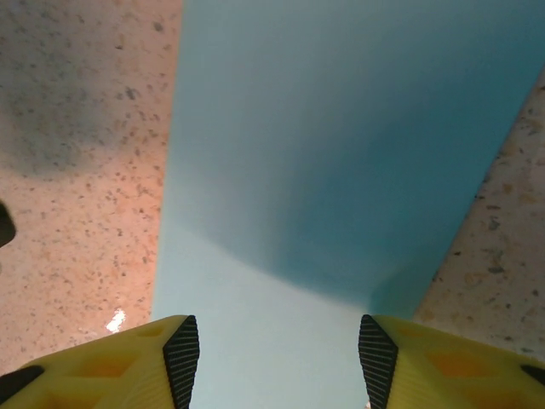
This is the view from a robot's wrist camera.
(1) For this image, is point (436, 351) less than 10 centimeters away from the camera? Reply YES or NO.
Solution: YES
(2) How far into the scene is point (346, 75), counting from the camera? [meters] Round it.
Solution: 0.09 meters
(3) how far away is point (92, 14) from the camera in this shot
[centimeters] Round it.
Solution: 12 centimeters
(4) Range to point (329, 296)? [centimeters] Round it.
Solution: 11 centimeters
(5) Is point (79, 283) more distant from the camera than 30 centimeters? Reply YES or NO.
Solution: NO
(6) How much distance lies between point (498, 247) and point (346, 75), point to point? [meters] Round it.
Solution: 0.06 meters
